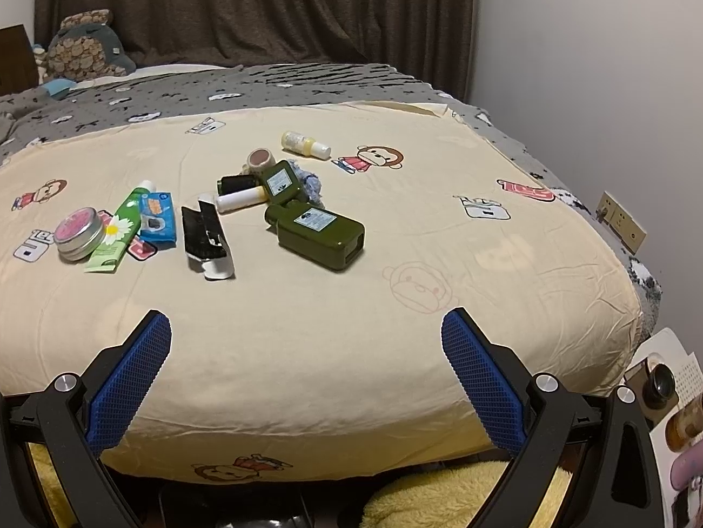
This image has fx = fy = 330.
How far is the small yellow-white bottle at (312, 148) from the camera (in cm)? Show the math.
Physical span ≈ 8.7 cm
Endpoints: (281, 138), (331, 155)
Span in pixels = √((331 − 281)² + (155 − 138)²) = 53 px
Distance = focal length × physical span ÷ span in pixels = 330 × 8.7 ÷ 53 = 54.2 cm
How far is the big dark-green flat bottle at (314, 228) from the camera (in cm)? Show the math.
Physical span ≈ 5.2 cm
Endpoints: (303, 257), (323, 209)
Span in pixels = √((323 − 303)² + (257 − 209)²) = 52 px
Distance = focal length × physical span ÷ span in pixels = 330 × 5.2 ÷ 52 = 33.0 cm
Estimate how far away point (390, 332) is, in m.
0.253
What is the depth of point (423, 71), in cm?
165.7
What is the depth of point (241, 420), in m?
0.223
